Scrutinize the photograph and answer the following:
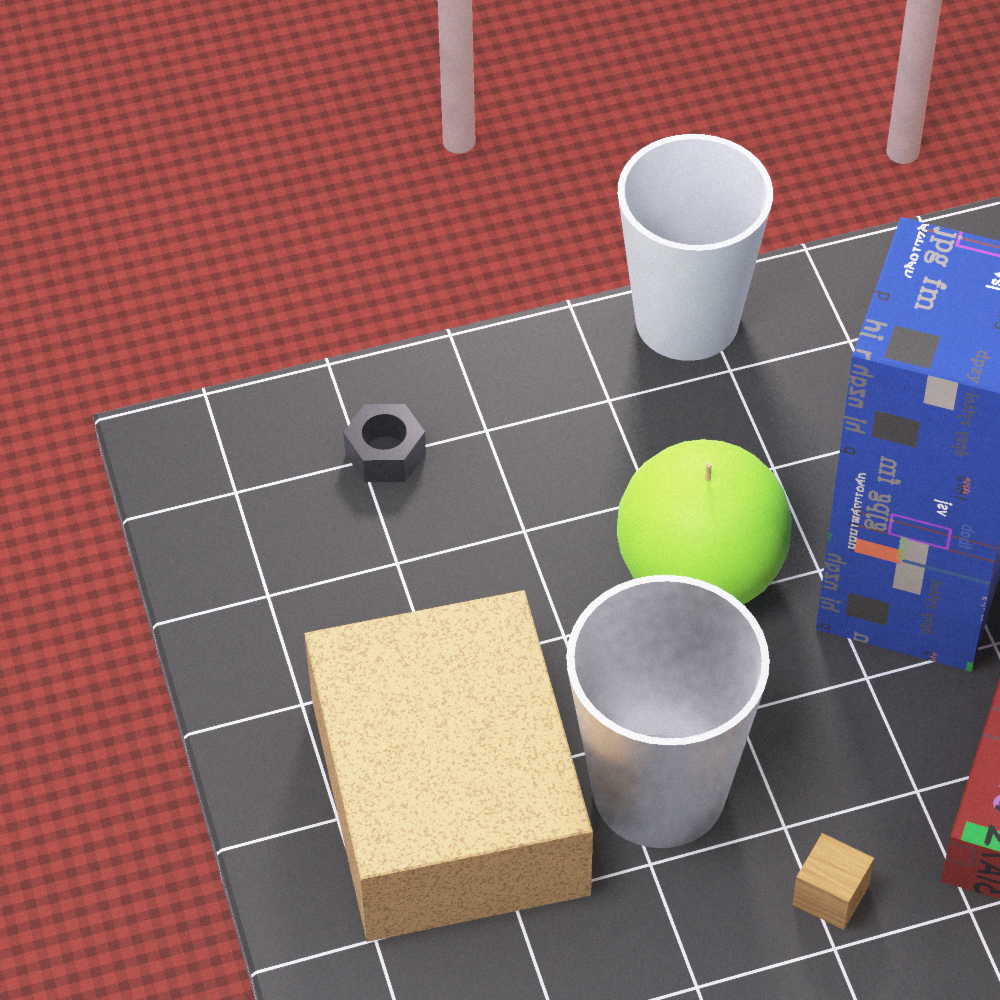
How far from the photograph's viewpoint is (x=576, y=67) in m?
2.671

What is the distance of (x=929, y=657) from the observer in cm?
132.6

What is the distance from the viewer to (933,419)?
1.197 m

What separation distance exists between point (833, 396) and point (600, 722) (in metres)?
0.285

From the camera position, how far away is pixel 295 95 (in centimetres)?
265.5

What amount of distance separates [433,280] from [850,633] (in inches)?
48.80

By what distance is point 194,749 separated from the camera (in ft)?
4.284

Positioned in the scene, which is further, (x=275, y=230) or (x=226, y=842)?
(x=275, y=230)

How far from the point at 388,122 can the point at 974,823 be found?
4.919 ft

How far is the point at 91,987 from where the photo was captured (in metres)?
2.151

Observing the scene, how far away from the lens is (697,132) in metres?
2.624

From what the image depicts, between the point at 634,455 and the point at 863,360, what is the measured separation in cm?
23.0

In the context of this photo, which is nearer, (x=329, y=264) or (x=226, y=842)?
(x=226, y=842)

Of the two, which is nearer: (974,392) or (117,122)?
(974,392)

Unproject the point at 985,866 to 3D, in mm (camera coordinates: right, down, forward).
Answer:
(198, 149, 1242)

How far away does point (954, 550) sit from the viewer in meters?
1.259

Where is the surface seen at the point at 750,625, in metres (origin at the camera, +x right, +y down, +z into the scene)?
(0.100, 0.050, 1.218)

